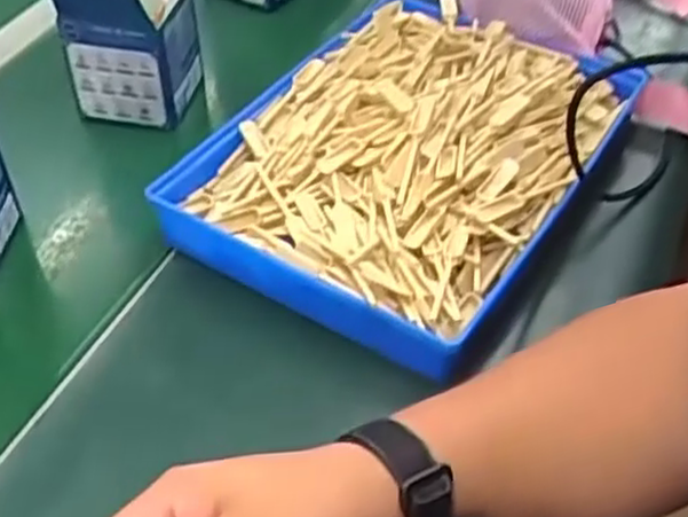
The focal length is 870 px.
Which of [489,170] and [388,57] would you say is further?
[388,57]

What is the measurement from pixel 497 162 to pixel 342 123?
0.112 metres

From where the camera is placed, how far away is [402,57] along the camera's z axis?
660 millimetres

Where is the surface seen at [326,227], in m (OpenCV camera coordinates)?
(-0.011, -0.020, 0.554)

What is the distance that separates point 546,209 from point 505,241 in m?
0.037

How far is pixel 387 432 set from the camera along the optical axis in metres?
0.377

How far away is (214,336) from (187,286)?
0.050 metres

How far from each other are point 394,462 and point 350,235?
0.206 meters

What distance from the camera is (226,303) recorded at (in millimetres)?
543

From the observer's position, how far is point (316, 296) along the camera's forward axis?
1.691 feet

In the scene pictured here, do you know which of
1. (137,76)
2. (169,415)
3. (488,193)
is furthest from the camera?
(137,76)

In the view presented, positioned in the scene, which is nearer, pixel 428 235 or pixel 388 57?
pixel 428 235

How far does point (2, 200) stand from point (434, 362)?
0.981 ft

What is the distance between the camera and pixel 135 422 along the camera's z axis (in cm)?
47.9

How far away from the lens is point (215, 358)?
512mm

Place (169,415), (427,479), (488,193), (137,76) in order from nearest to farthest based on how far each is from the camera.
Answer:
(427,479)
(169,415)
(488,193)
(137,76)

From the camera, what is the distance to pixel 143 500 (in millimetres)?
345

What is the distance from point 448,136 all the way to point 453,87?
0.193ft

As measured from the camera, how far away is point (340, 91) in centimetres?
63.2

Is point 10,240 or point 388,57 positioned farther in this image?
point 388,57

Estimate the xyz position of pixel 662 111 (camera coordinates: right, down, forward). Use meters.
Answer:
(0.234, -0.107, 0.643)

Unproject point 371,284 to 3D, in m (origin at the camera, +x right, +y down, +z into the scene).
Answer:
(0.016, 0.015, 0.503)

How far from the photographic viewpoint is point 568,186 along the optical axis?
56.9cm
